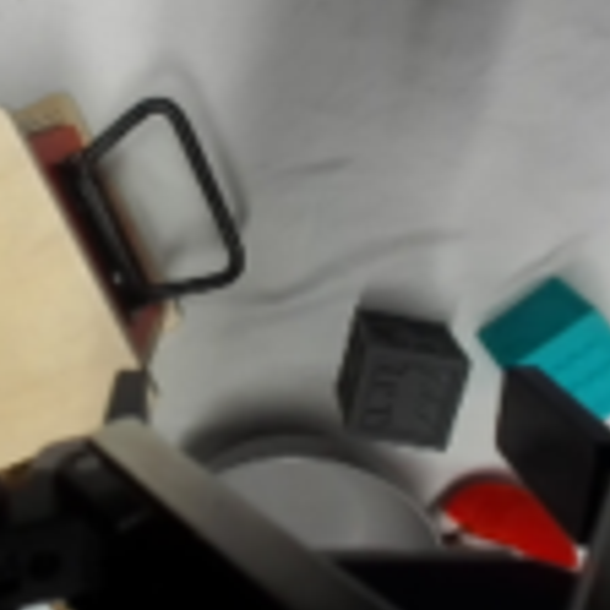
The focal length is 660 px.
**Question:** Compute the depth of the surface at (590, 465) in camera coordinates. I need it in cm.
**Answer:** 12.3 cm

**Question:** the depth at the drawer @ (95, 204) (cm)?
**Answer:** 31.9 cm

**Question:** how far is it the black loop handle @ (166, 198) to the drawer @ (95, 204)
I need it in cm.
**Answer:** 6.7 cm

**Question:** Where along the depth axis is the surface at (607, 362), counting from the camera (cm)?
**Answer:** 39.1 cm

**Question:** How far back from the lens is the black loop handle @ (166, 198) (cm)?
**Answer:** 38.0 cm

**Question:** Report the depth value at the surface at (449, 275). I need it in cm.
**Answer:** 40.9 cm

